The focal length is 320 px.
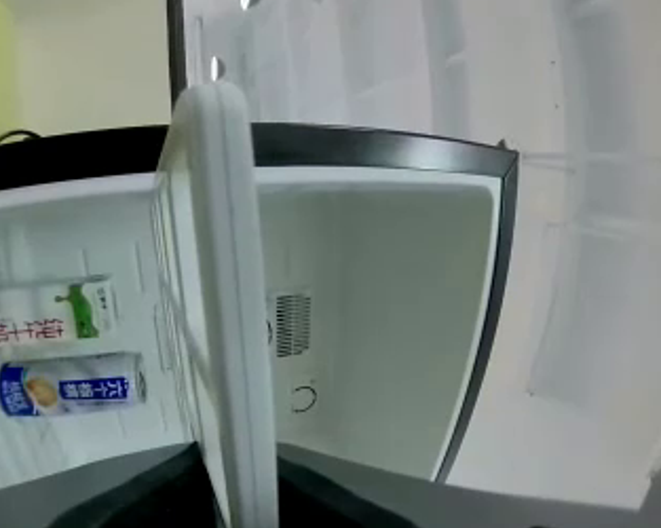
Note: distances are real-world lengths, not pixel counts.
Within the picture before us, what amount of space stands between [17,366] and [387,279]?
1.205 feet

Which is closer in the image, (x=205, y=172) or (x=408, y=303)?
(x=205, y=172)

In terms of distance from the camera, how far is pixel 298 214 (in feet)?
1.275

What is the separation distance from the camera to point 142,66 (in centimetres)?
38.6

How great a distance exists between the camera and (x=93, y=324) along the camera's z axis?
0.196 metres

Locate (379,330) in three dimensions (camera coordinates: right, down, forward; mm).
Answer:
(56, 74, 367)

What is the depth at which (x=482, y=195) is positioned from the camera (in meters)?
0.240

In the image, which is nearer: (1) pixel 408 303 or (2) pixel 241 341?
(2) pixel 241 341

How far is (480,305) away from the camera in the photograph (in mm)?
255

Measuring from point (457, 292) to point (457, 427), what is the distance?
0.420 ft

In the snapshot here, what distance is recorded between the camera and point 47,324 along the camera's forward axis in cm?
17.7

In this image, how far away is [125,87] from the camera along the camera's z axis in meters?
0.377

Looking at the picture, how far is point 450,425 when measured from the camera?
0.922 ft

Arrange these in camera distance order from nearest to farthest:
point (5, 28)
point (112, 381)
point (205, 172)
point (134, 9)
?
1. point (205, 172)
2. point (112, 381)
3. point (5, 28)
4. point (134, 9)

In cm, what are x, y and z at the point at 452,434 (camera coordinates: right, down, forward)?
(12.3, 15.6, 28.7)

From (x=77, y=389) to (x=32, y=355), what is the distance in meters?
0.051

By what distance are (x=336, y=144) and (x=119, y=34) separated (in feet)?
1.536
